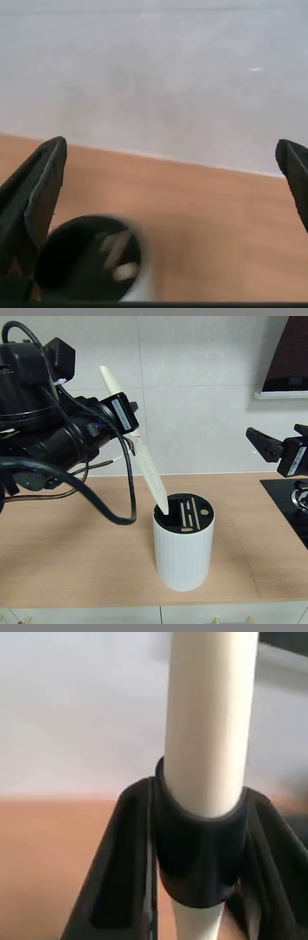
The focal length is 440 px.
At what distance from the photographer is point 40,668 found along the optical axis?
2.236ft

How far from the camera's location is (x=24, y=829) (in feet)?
2.407

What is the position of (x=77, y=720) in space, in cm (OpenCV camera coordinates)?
(-13.4, -11.4, 77.7)

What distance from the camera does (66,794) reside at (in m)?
0.869

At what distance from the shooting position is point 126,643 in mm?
718

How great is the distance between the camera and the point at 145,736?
87.9cm

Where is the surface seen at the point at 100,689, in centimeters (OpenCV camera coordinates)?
(-9.2, -16.3, 75.6)

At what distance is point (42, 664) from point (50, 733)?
133 millimetres

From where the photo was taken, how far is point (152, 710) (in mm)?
844

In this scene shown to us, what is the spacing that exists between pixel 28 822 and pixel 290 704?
573 mm

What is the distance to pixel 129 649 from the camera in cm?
73.0

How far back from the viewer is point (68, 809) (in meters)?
0.830

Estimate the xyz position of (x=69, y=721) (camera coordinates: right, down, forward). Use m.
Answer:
(-0.148, -0.111, 0.772)

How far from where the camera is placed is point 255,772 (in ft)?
3.608

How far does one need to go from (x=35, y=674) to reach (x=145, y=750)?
0.297m

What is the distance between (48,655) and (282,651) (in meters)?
0.412
